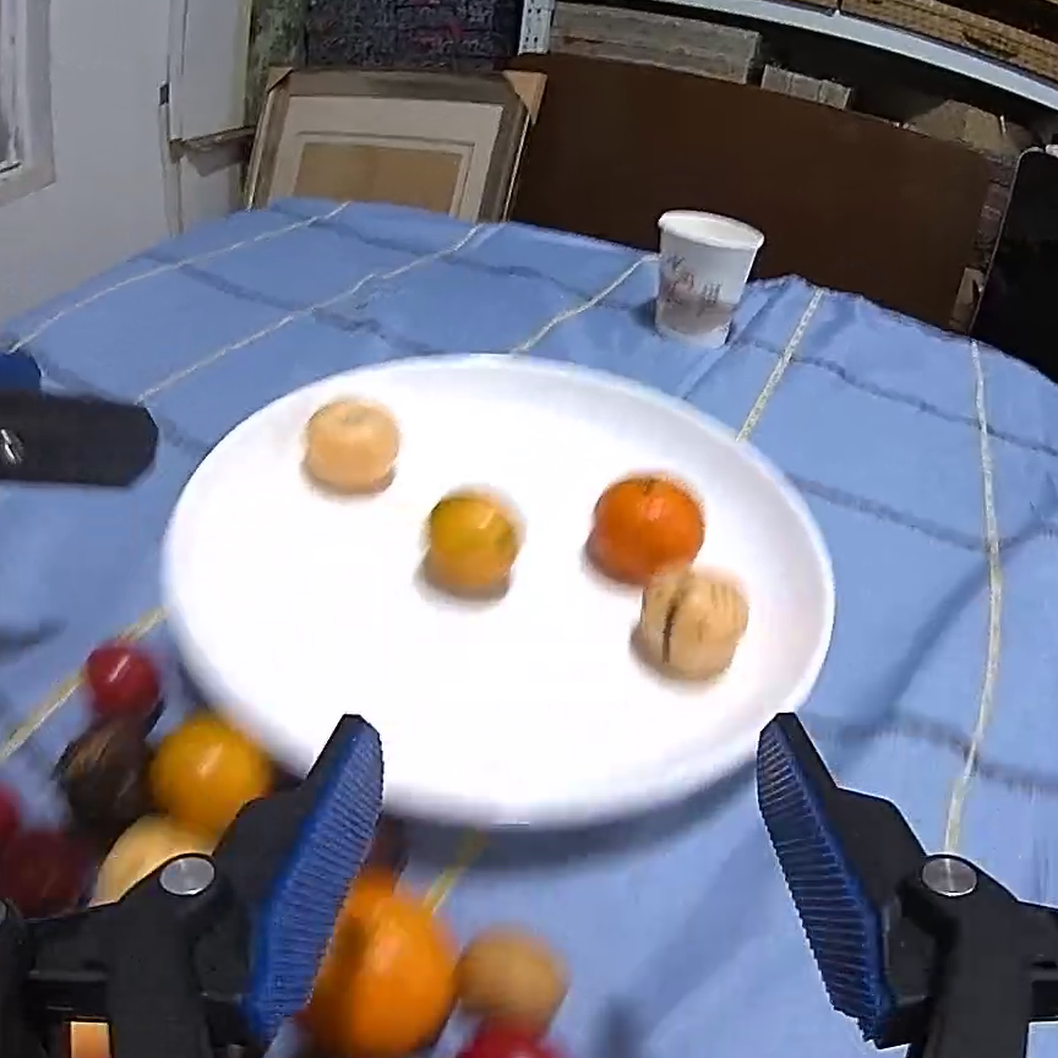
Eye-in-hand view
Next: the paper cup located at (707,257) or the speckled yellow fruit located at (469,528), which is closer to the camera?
the speckled yellow fruit
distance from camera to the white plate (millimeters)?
252 millimetres
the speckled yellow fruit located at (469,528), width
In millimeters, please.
35 millimetres
